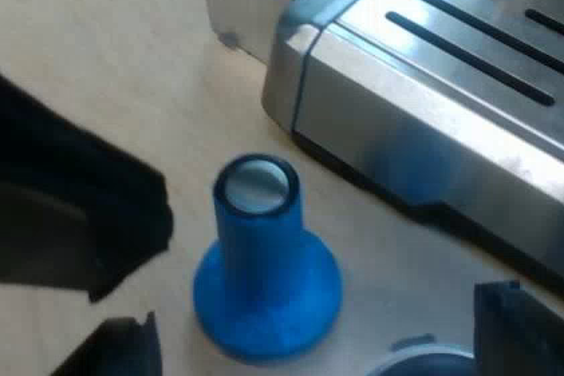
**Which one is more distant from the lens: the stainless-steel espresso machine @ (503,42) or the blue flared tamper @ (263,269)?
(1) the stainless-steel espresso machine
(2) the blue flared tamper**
(1)

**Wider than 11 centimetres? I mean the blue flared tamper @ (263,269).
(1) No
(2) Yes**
(1)

